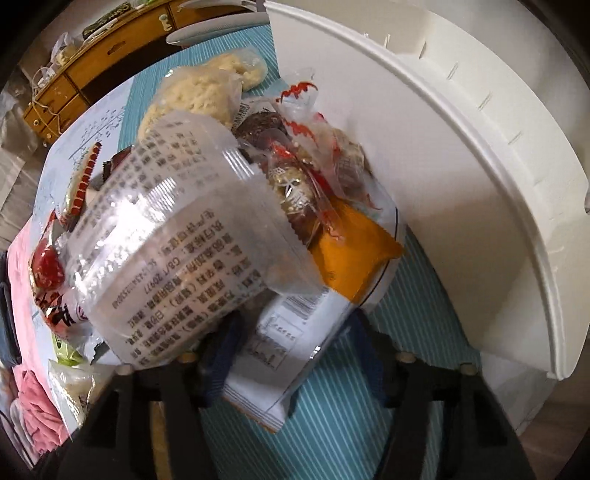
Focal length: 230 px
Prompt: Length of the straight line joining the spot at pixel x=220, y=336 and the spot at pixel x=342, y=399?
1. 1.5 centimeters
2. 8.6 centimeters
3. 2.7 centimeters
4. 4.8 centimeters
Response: 2

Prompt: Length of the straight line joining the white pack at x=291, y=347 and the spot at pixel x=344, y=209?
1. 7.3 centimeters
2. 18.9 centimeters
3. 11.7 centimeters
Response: 1

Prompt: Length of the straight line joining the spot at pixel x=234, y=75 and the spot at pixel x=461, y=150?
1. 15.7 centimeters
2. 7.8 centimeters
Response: 1

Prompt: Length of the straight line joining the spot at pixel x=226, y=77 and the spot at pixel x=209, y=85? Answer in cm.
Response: 1.6 centimeters

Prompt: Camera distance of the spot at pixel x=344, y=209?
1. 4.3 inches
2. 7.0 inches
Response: 1

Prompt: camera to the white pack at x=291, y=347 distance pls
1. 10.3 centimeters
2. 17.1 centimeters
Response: 1

